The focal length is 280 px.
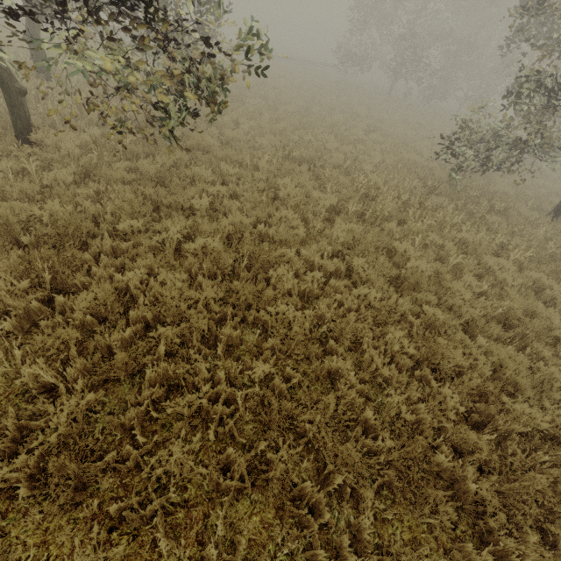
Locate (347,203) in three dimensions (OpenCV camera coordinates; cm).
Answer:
(183, -209, 766)

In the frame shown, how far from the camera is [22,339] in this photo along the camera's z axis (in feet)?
11.7

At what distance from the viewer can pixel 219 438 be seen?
10.8 ft

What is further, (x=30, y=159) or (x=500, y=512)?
(x=30, y=159)

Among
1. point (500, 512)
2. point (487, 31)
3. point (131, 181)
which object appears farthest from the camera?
point (487, 31)

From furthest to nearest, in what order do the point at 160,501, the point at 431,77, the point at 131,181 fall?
the point at 431,77
the point at 131,181
the point at 160,501

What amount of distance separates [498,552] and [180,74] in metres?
7.31

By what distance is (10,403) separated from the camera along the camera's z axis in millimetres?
3111

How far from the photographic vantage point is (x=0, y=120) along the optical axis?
7008mm

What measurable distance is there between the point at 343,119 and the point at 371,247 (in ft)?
40.9

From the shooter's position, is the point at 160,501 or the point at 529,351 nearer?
the point at 160,501

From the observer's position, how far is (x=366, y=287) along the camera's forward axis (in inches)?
198

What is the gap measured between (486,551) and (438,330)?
310cm

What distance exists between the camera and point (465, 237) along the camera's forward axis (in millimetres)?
7676

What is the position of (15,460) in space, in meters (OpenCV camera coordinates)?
(-2.33, 1.59, 2.47)

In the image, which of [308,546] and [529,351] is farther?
[529,351]

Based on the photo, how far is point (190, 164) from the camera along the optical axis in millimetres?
8555

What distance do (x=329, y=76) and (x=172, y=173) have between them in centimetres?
3499

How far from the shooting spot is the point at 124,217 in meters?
5.32

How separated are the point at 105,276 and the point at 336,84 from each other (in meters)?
32.3

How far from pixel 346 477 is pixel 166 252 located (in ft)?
14.3

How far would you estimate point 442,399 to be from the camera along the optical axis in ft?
12.8

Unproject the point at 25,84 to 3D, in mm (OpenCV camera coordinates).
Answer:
(-8255, -6351, 9094)
